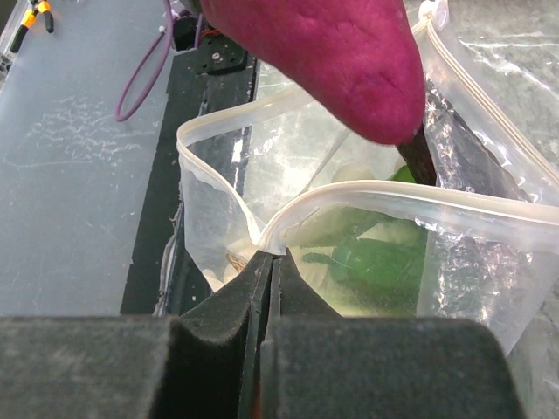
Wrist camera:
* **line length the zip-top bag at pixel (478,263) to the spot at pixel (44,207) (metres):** 0.541
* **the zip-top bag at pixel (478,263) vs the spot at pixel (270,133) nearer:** zip-top bag at pixel (478,263)
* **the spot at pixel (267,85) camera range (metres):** 0.449
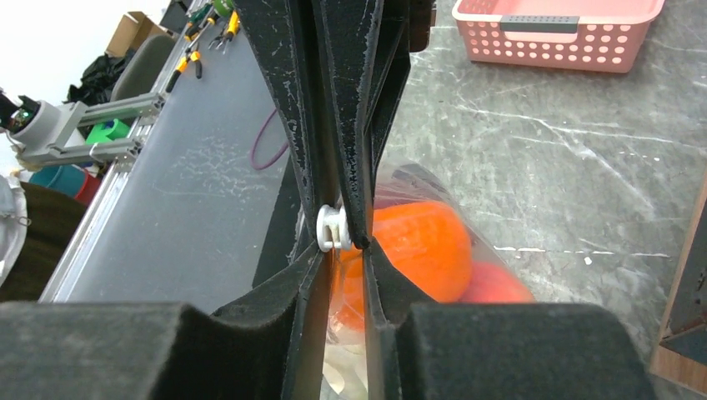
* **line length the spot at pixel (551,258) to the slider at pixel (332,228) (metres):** 0.312
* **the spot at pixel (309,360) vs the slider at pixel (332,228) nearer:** spot at pixel (309,360)
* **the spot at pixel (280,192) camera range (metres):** 0.527
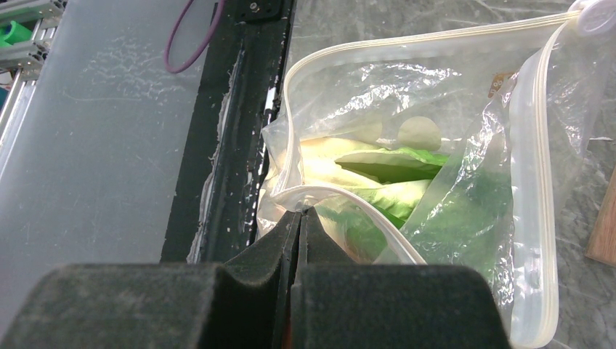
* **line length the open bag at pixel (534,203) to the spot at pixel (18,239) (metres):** 0.642
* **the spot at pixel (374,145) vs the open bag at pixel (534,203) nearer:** open bag at pixel (534,203)
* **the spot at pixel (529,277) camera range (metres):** 0.109
